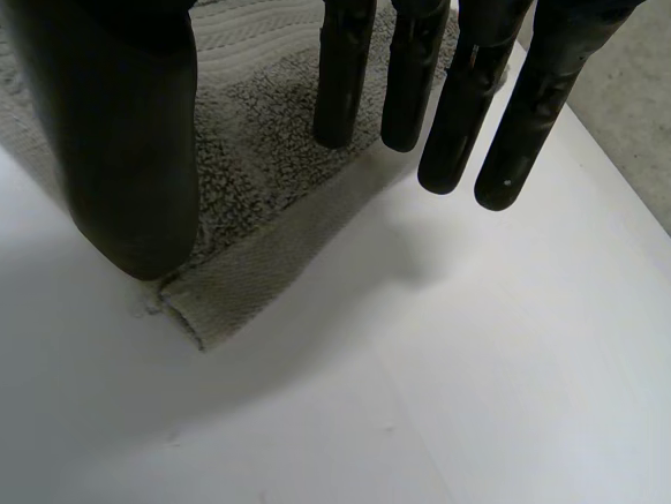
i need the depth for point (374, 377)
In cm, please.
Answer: 14.1 centimetres
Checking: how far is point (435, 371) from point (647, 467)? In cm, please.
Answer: 13.0 centimetres
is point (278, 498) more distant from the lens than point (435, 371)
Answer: no
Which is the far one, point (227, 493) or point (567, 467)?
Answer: point (567, 467)
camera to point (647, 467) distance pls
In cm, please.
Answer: 20.4 centimetres
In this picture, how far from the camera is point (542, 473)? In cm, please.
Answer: 16.2 centimetres
